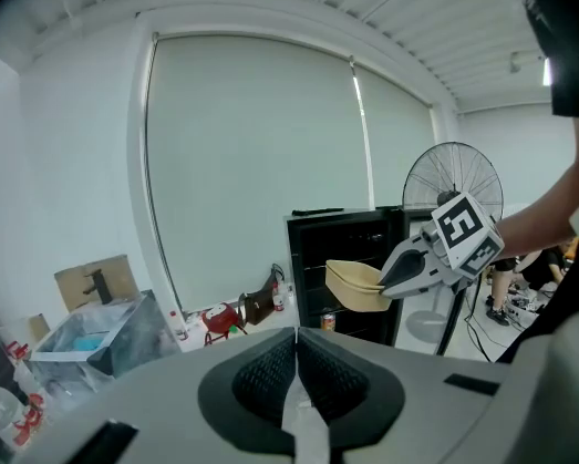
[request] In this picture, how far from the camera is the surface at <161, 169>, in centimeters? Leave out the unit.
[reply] 88.6
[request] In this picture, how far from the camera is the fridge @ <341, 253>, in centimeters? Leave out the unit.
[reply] 60.7
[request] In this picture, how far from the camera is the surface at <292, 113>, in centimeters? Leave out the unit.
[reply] 117.0
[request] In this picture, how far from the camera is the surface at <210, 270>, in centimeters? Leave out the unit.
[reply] 106.3
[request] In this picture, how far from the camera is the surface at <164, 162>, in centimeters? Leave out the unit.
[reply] 88.8
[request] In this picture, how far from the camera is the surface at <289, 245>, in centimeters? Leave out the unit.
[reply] 52.3
